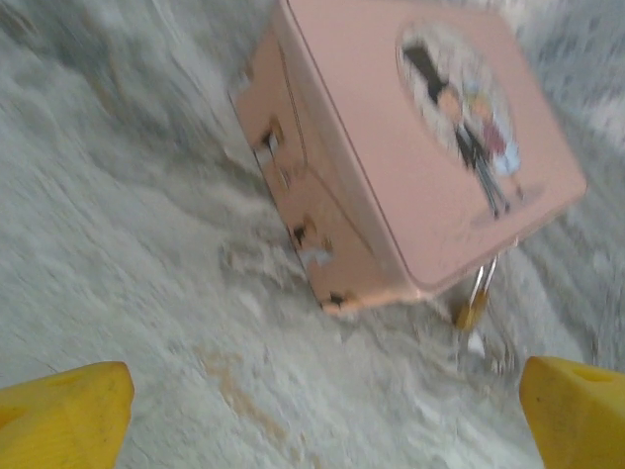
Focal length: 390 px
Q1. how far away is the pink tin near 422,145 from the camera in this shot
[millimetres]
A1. 219 mm

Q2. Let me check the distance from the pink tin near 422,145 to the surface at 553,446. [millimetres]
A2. 169 mm

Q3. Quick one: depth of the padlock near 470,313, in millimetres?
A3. 296 mm

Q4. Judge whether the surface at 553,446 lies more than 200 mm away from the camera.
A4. no

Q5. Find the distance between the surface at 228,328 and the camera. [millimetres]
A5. 218 mm

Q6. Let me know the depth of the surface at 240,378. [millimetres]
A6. 214 mm

